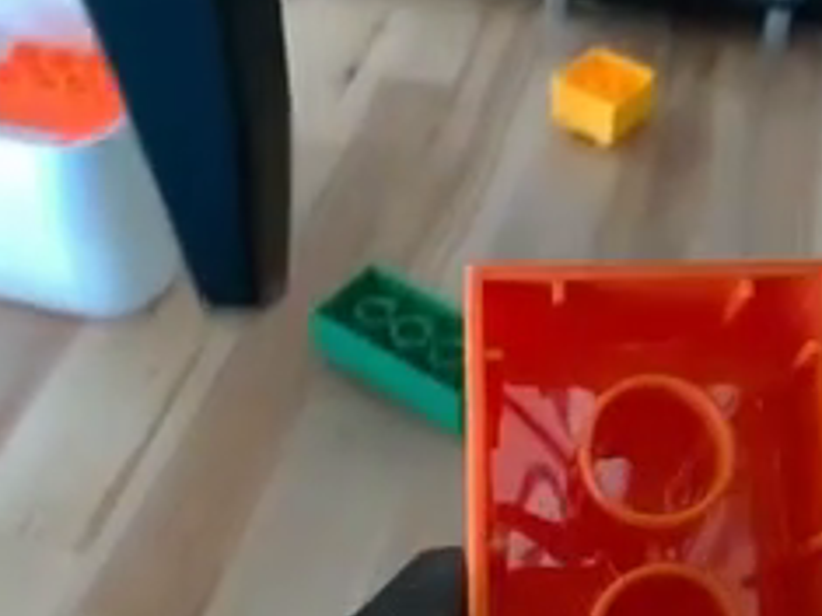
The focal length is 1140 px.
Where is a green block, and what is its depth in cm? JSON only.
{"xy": [386, 330], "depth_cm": 38.1}
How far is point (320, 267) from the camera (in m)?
0.427
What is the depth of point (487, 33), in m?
0.530
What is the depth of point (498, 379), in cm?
9.9
